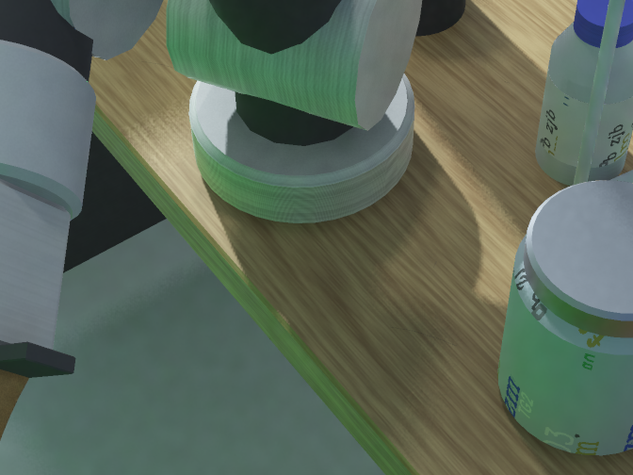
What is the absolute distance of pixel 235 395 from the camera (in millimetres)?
1345

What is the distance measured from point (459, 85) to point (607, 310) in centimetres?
25.7

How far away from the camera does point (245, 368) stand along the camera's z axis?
1.367 meters

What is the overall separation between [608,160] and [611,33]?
4.32 inches

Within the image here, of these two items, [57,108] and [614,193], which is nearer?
[57,108]

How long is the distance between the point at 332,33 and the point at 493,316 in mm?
156

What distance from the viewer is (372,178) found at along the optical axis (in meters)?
0.644

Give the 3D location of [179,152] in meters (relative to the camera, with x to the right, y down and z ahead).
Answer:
(-0.073, -0.046, 0.691)

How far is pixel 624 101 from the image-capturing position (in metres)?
0.625

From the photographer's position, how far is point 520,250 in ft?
1.756

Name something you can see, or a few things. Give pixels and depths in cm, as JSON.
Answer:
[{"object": "bottle", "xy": [576, 92], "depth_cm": 62.3}, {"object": "jar", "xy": [602, 316], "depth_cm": 49.2}]

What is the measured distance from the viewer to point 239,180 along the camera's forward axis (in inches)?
25.22

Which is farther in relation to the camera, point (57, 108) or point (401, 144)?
point (401, 144)

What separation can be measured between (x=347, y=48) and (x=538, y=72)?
190mm

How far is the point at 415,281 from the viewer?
2.073 ft

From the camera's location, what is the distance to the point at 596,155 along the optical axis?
0.651m

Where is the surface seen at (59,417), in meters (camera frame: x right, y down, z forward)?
(-0.265, 0.186, 1.333)

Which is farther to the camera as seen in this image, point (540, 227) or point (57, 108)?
point (540, 227)
